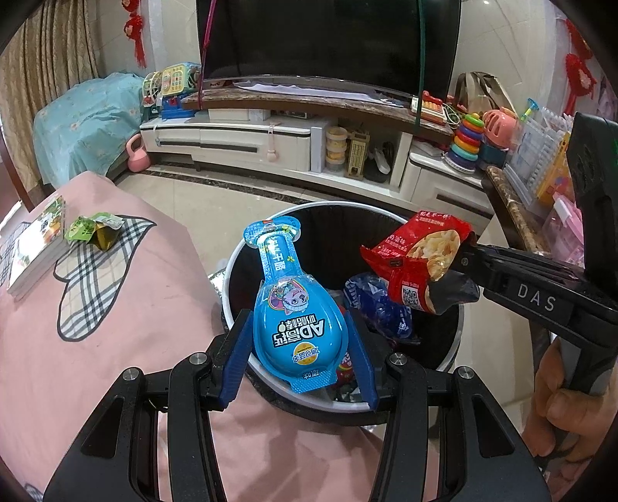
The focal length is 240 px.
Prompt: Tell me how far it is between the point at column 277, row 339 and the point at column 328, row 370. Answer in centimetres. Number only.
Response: 2.9

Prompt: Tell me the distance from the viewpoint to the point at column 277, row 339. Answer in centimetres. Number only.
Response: 10.2

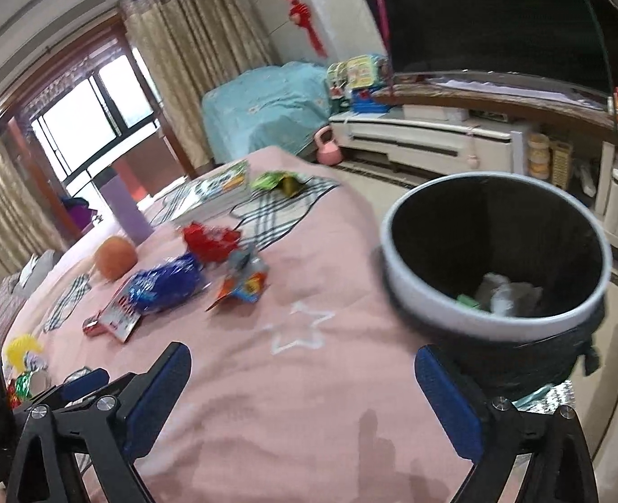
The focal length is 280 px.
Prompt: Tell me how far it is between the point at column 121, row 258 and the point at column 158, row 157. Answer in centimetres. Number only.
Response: 364.2

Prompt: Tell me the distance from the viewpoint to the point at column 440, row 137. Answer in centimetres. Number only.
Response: 100.5

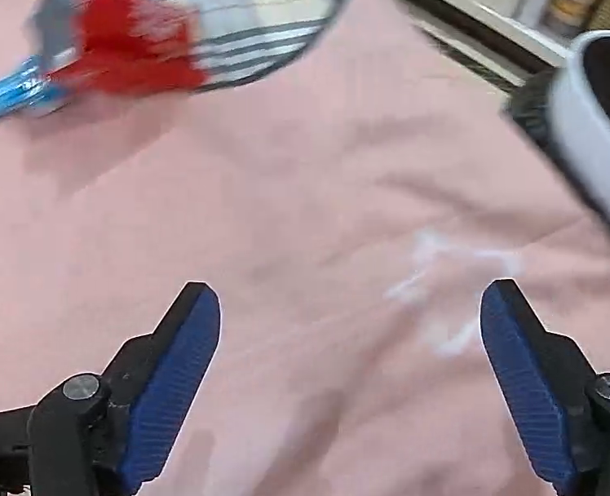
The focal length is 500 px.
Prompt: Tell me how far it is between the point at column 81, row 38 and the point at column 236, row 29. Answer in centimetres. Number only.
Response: 10.9

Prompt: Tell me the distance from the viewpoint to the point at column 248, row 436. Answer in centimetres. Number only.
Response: 15.1

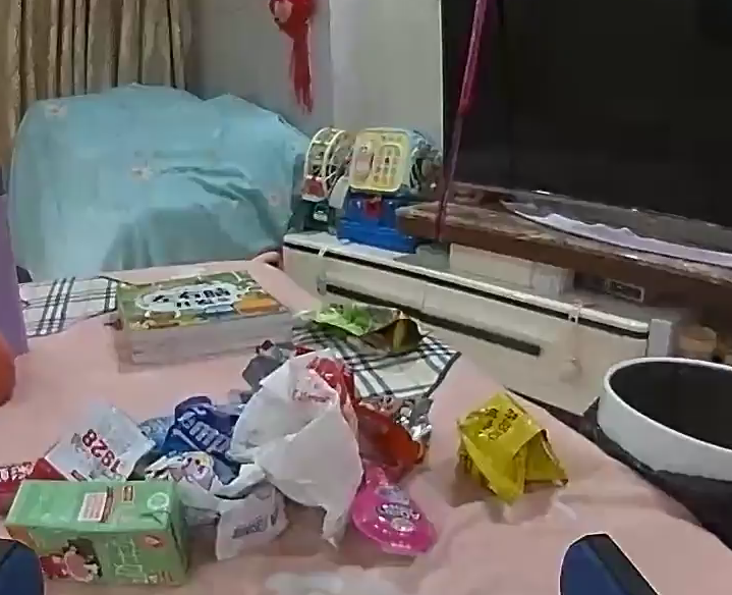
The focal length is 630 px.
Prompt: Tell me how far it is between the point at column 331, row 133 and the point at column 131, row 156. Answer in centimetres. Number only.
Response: 65.7

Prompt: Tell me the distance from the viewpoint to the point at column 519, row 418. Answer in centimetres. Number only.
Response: 37.0

